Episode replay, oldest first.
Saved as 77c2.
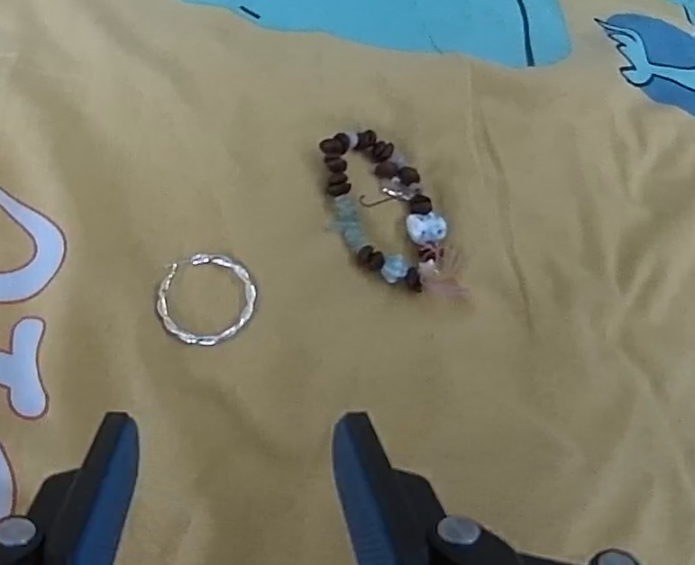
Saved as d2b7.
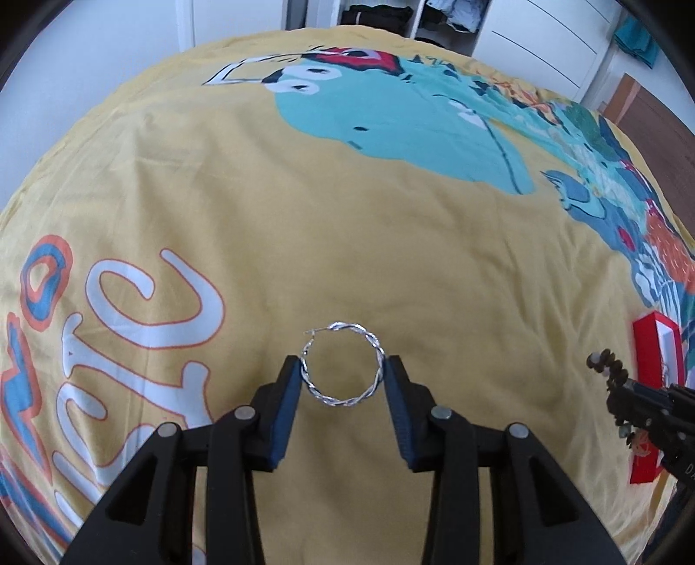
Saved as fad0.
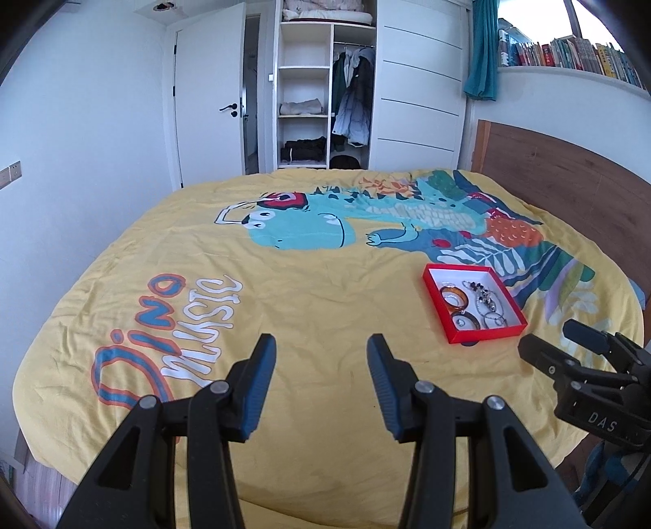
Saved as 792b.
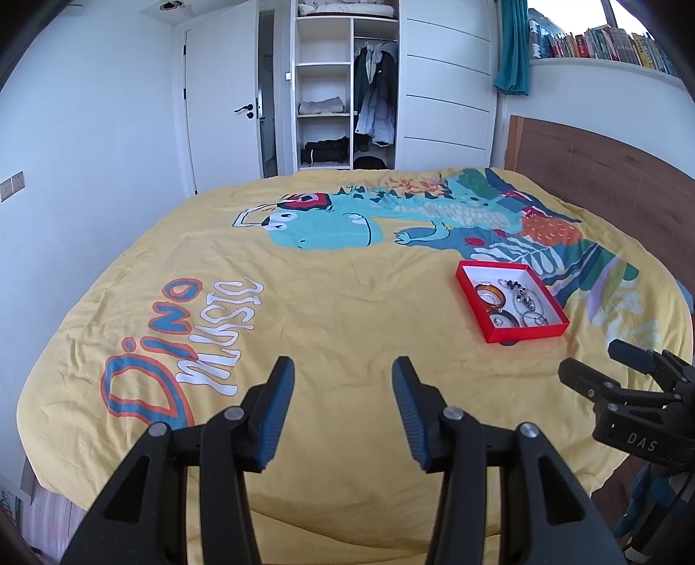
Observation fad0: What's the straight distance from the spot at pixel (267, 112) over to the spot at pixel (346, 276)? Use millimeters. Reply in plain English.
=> The 3D distance between the spot at pixel (267, 112) and the spot at pixel (346, 276) comes to 1850 millimeters.
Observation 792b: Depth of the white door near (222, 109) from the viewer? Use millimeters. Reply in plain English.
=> The depth at the white door near (222, 109) is 1546 millimeters.
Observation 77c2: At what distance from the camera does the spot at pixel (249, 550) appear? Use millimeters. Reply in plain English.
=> The distance from the camera to the spot at pixel (249, 550) comes out to 172 millimeters.
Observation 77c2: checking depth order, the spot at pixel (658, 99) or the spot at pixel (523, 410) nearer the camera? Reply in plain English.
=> Looking at the spot at pixel (658, 99) and the spot at pixel (523, 410), the camera sits closer to the spot at pixel (523, 410).
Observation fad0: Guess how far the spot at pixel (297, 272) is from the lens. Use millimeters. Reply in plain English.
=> The camera is separated from the spot at pixel (297, 272) by 573 millimeters.
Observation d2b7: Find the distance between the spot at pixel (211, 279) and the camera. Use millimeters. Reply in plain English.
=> The depth of the spot at pixel (211, 279) is 135 millimeters.
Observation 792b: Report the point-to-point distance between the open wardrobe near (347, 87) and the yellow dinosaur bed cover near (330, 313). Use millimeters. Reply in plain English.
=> The open wardrobe near (347, 87) and the yellow dinosaur bed cover near (330, 313) are 1761 millimeters apart.
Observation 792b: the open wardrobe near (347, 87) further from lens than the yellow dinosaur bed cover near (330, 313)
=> Yes.
